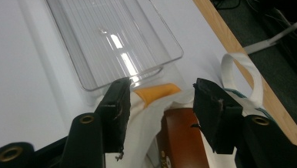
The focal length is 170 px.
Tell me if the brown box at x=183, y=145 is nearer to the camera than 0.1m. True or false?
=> false
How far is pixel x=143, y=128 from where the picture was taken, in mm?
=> 189mm
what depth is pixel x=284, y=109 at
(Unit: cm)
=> 41.4cm
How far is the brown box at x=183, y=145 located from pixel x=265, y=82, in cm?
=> 34.2cm
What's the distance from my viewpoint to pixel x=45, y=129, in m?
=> 0.230m
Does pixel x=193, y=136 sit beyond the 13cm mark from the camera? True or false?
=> true
